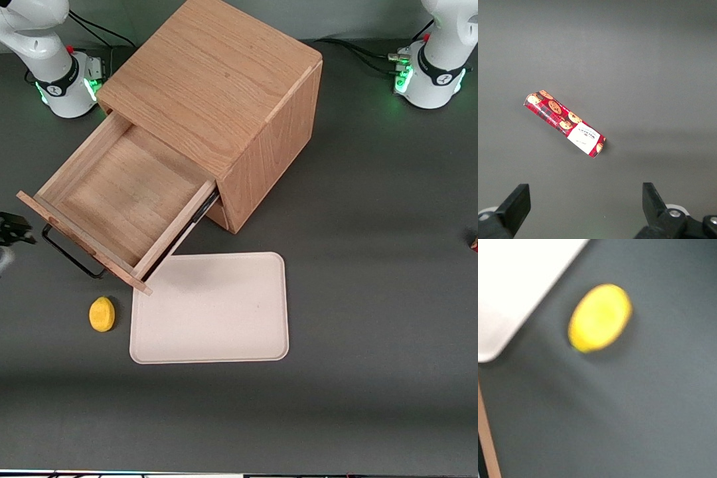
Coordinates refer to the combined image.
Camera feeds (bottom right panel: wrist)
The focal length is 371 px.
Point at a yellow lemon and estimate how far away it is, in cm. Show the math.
Pixel: (599, 318)
Endpoints: (578, 351), (620, 287)
Apparent size = √((620 - 578)² + (351 - 287)²) = 77 px
Actual size ≈ 8.7 cm
Depth = focal length × actual size / apparent size = 371 × 8.7 / 77 = 41.9 cm
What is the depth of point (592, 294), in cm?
41.8
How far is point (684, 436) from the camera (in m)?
0.465
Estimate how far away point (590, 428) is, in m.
0.482
